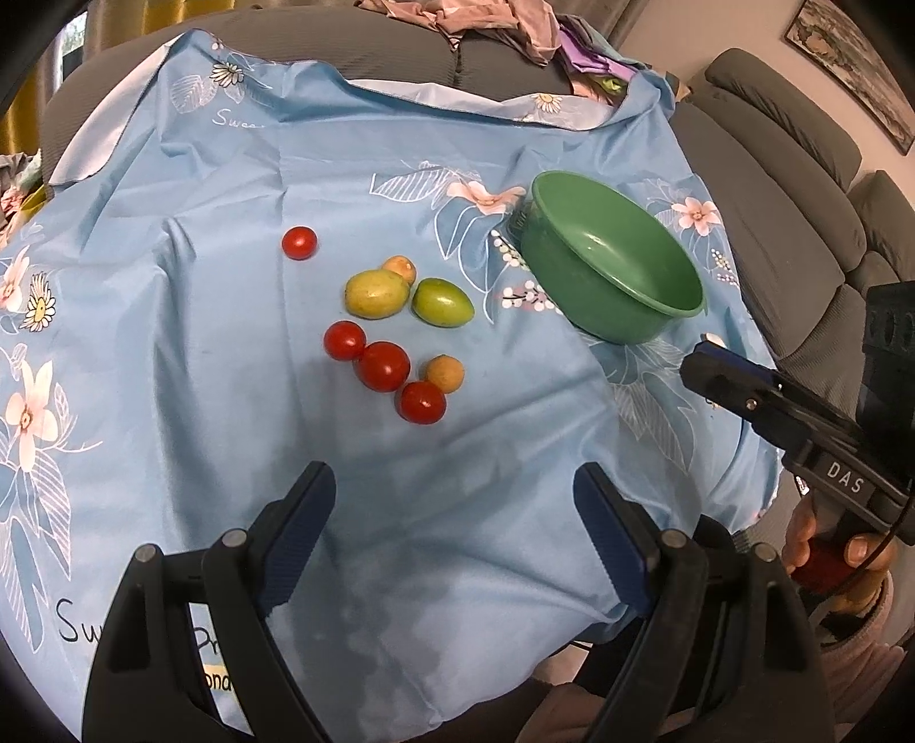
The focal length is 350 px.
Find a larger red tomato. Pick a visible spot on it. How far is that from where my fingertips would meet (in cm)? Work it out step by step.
Where the fingertips would meet: at (458, 464), depth ≈ 13.1 cm
Larger red tomato: at (382, 367), depth ≈ 20.2 cm
Ahead = object depth - fingertip depth = 20.2 - 13.1 = 7.1 cm
Right of the fingertips ≈ -4.4 cm
Down from the fingertips ≈ -3.8 cm
Distance = √(ahead² + right² + down²) = √(7.1² + (-4.4)² + (-3.8)²) = 9.2 cm
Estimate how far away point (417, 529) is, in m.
0.168
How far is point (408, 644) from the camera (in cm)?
13.4
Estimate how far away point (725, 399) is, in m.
0.120
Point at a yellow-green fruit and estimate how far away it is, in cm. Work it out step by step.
Location: (379, 292)
Edge pixels: (344, 294), (409, 294)
Span in pixels = 409 - 344 = 65 px
Actual span ≈ 4.4 cm
Depth = focal length · actual span / span in pixels = 350 · 4.4 / 65 = 23.7 cm
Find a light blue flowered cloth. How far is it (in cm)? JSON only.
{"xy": [170, 385], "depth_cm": 15.4}
